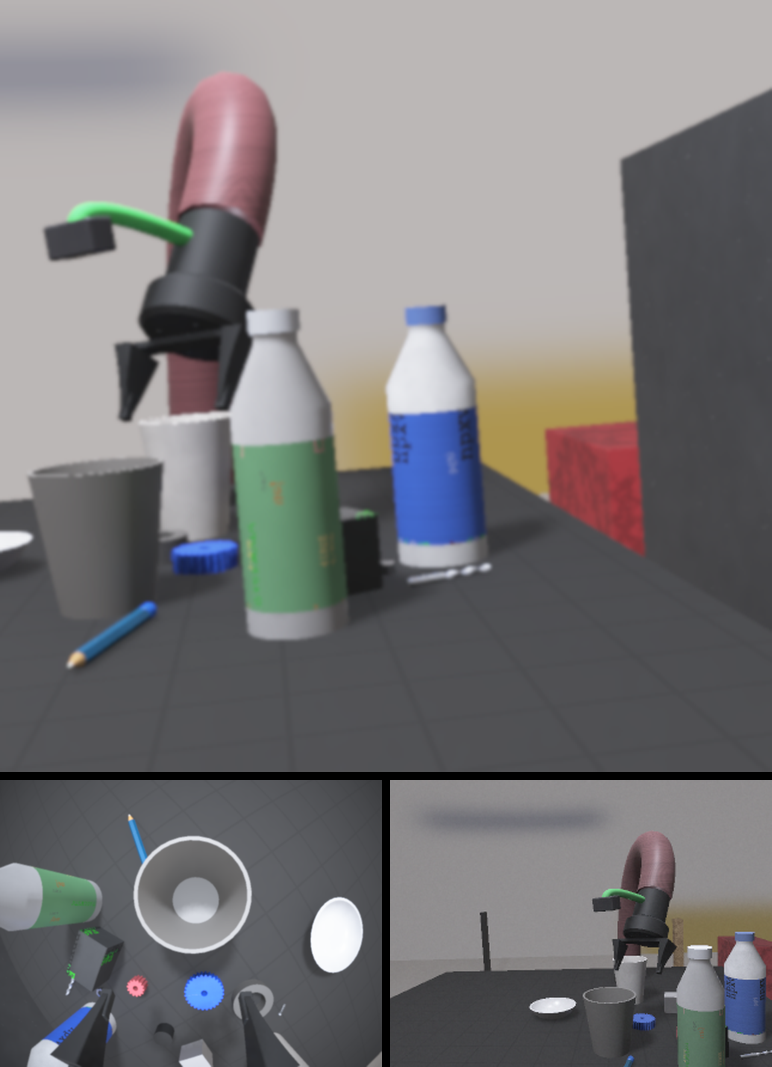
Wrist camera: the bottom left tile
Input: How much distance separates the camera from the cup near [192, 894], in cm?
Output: 22 centimeters
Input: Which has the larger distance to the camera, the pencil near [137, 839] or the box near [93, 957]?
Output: The pencil
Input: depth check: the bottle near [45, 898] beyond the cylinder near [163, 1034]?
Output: No
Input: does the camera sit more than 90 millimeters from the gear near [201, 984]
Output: Yes
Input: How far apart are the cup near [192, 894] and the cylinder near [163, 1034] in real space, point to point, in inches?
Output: 7 inches
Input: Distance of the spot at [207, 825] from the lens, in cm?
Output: 22 centimeters
